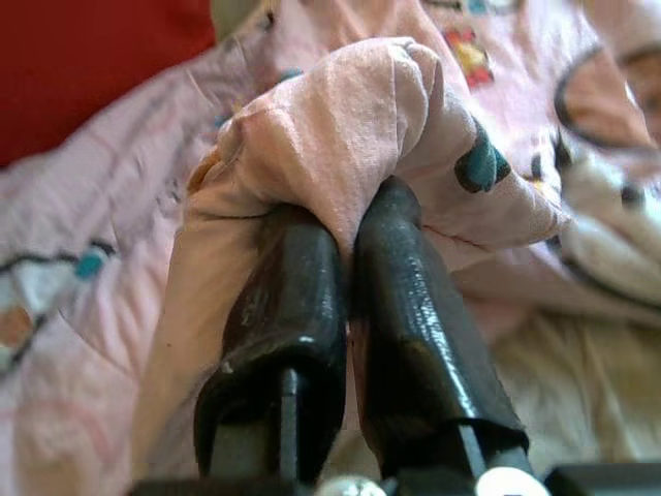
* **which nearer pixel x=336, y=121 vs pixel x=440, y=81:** Pixel x=336, y=121
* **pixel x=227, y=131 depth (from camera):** 3.4 in
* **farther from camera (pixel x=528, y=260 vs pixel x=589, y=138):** Pixel x=589, y=138
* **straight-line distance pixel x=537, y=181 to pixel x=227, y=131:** 9.9 in
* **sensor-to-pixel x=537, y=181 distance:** 10.9 in
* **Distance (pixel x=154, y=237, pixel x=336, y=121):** 15.2 in
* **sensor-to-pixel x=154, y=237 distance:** 16.5 in
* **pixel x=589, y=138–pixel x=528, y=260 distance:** 8.3 in
